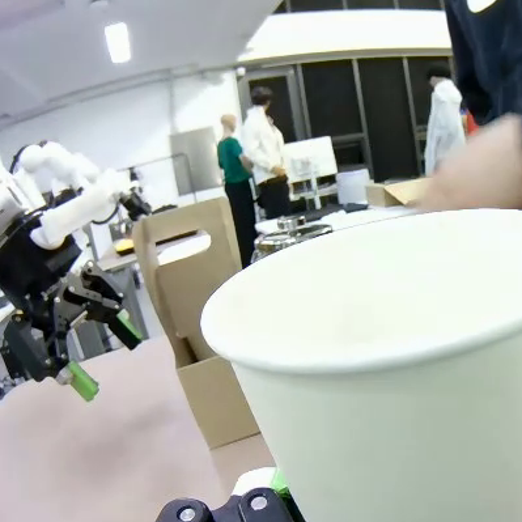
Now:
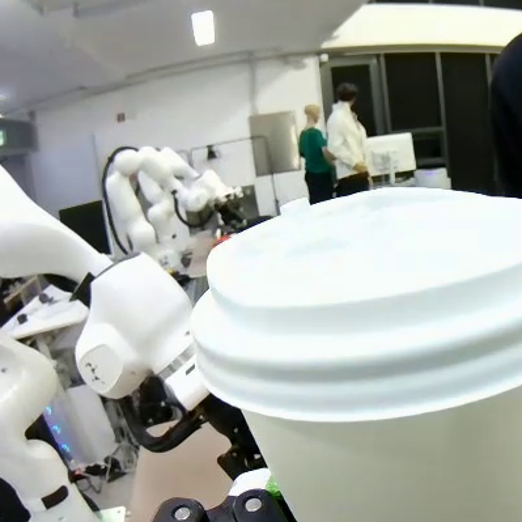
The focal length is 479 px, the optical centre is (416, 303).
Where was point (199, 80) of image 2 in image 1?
[118, 101]
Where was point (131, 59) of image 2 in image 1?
[50, 81]
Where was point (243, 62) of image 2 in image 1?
[162, 80]
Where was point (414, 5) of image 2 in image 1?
[329, 12]
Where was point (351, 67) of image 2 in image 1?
[268, 78]
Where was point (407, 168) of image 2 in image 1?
[328, 172]
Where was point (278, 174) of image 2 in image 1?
[200, 192]
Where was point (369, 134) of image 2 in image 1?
[287, 139]
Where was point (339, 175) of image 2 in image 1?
[257, 181]
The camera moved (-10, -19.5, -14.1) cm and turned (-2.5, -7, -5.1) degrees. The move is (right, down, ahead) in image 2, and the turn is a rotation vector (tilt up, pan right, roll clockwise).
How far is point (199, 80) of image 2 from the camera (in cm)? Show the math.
Same point in image 1: (118, 101)
Lens distortion: too large to triangulate
Estimated depth ≈ 527.7 cm
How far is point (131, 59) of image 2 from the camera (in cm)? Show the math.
Same point in image 1: (50, 81)
Lens distortion: too large to triangulate
Estimated depth ≈ 404.3 cm
